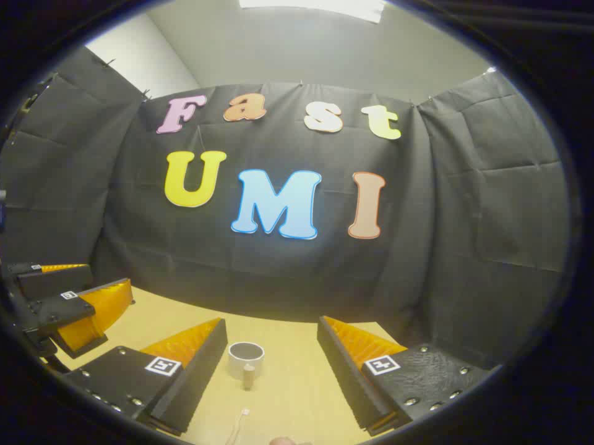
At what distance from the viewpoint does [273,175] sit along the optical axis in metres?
0.840

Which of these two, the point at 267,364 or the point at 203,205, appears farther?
the point at 203,205

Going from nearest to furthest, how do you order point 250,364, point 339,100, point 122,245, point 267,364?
point 250,364
point 267,364
point 122,245
point 339,100

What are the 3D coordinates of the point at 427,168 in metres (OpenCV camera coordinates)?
(0.669, -0.310, 0.809)

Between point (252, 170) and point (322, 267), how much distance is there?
1.835 feet

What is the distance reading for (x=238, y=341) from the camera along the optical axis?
0.471m

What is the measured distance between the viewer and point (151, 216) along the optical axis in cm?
78.6

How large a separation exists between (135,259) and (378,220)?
1187 millimetres

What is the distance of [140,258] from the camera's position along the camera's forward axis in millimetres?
749

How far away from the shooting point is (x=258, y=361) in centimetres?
30.4

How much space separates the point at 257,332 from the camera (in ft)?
1.788

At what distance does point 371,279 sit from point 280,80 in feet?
4.732

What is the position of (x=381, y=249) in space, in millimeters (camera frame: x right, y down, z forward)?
(363, 126, 788)

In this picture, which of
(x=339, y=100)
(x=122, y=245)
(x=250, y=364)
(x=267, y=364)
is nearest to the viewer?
(x=250, y=364)

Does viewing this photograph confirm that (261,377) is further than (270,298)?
No

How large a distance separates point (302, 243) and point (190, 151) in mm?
766

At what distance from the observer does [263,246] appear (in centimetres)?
79.4

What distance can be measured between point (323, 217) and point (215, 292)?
589 millimetres

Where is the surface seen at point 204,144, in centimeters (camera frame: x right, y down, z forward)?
(-46.0, -46.1, 86.2)

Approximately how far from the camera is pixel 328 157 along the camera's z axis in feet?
2.787

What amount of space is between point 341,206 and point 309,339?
0.585 metres

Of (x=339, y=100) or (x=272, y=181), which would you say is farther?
(x=339, y=100)

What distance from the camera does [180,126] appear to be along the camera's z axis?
869mm
